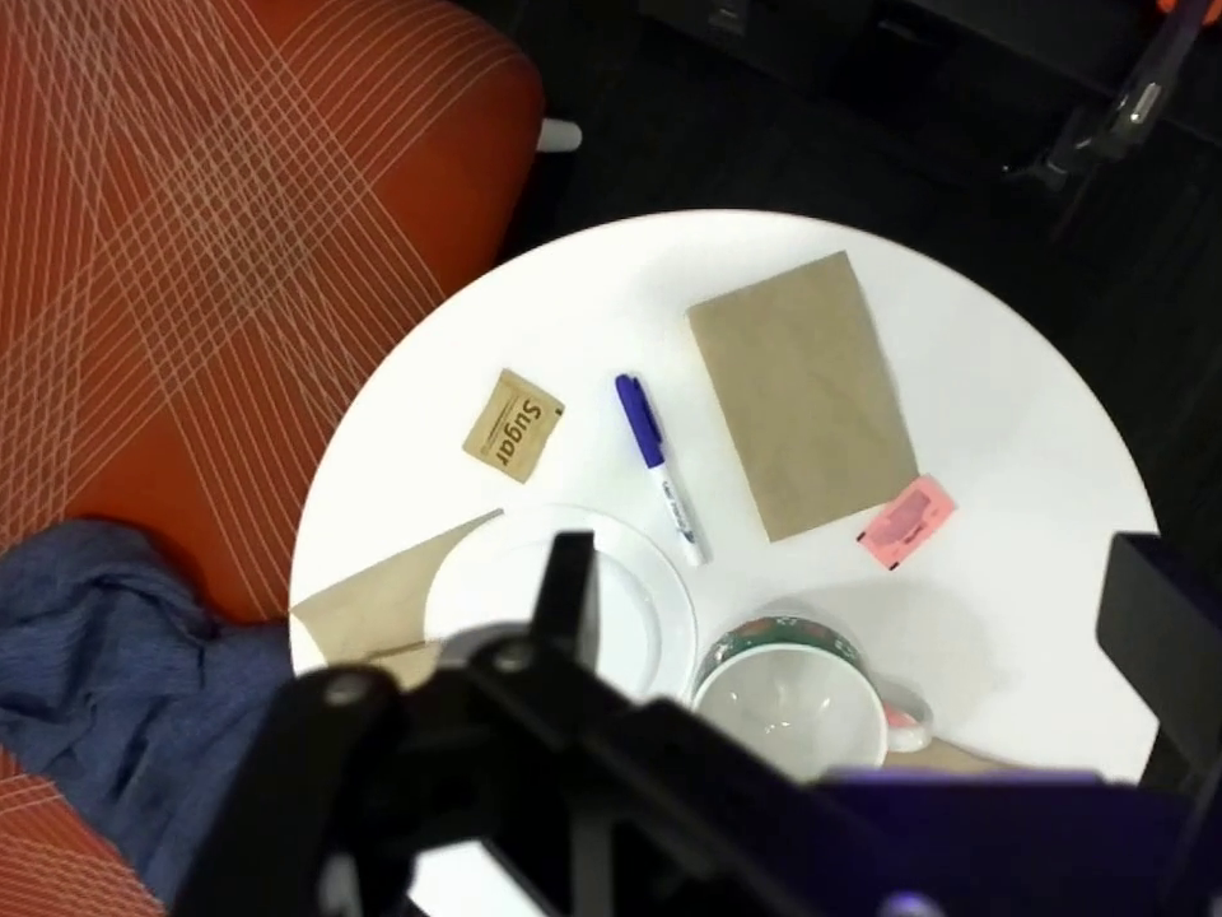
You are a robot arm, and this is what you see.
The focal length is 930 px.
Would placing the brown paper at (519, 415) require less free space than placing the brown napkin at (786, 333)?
yes
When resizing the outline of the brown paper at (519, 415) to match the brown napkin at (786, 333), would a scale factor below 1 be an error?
yes
